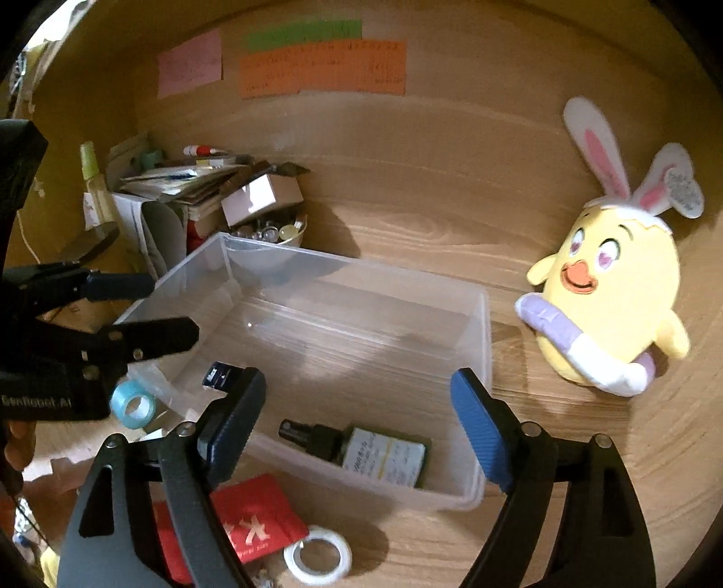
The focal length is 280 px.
Q: Please tell me the depth of the spot at pixel [206, 132] as seen from the camera. Answer in centimeters.
A: Approx. 30.2 cm.
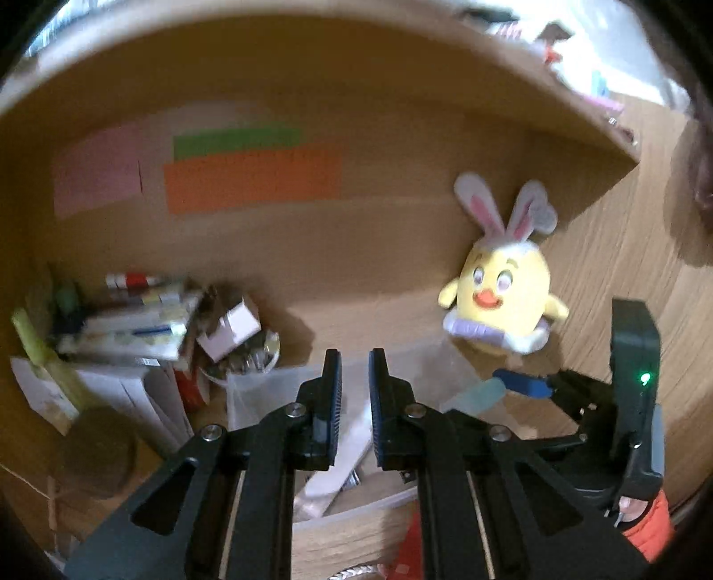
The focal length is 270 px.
Q: Please tell me the depth of the spot at pixel [483, 70] as seen from the camera. Answer in centimeters.
A: Approx. 11.7 cm.
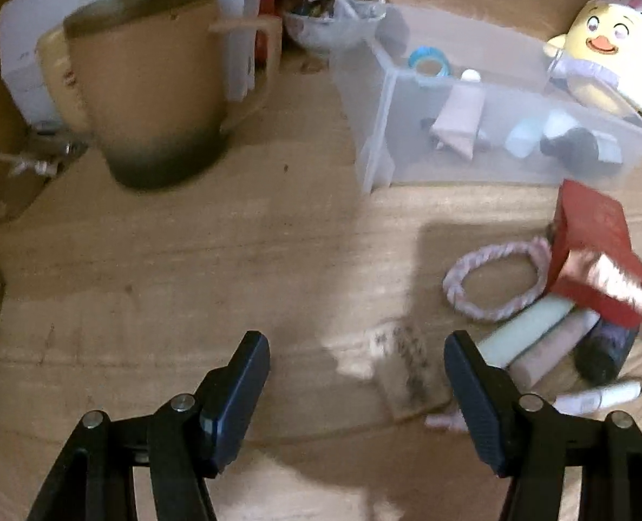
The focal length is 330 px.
Q: Please tell me the depth of the spot at pixel [394, 437] as seen from the camera. Answer in centimeters.
A: Approx. 11.8 cm.
